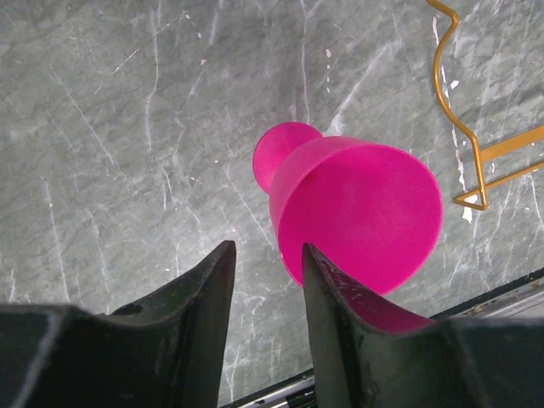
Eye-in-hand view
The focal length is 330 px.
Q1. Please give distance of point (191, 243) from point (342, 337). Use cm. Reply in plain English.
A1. roughly 26.7 cm

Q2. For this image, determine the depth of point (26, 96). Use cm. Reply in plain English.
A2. Close to 26.4 cm.

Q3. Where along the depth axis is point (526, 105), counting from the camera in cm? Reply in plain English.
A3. Roughly 33.3 cm.

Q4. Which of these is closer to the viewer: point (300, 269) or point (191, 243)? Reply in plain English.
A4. That's point (300, 269).

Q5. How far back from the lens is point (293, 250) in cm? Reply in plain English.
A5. Its depth is about 17.8 cm.

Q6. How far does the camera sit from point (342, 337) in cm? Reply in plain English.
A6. It's about 7.4 cm away.

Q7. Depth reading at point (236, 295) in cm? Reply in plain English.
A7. Maybe 35.0 cm.

